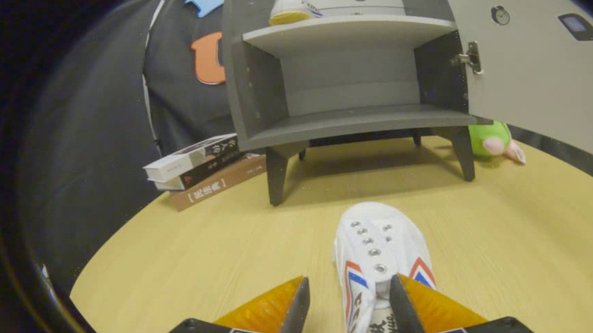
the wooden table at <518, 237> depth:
153 millimeters.
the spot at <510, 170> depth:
305 millimeters.
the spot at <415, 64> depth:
459 millimeters.
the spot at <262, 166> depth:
571 millimeters.
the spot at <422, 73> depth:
430 millimeters.
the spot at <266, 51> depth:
407 millimeters.
